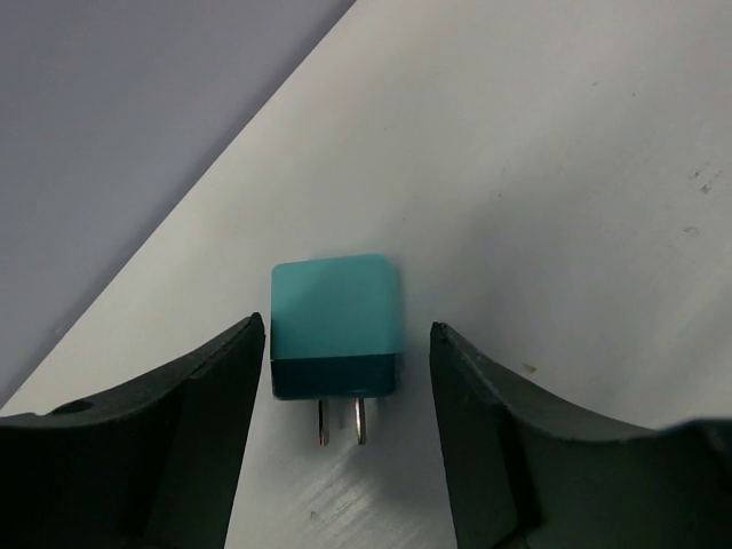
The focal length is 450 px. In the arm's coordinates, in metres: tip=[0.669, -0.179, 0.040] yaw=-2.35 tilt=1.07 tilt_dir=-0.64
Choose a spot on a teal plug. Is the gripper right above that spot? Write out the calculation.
Teal plug: pixel (336, 308)
Going straight down, the gripper lands at: (346, 330)
Error right in the picture: about -0.001 m
Error up in the picture: about 0.007 m
Picture right, in the arm's axes = (cos(yaw), sin(yaw)) = (cos(-2.35), sin(-2.35)) = (-0.703, -0.711)
Picture up, in the arm's axes = (-sin(yaw), cos(yaw)) = (0.711, -0.703)
Move = error right * picture right + error up * picture up = -0.001 * (-0.703, -0.711) + 0.007 * (0.711, -0.703) = (0.006, -0.004) m
Goal = tip + move = (0.669, -0.179) + (0.006, -0.004) = (0.675, -0.183) m
Distance to move = sqrt(0.006^2 + (-0.004)^2) = 0.007 m
Lined up (within 0.02 m)? 0.007 < 0.02, so yes
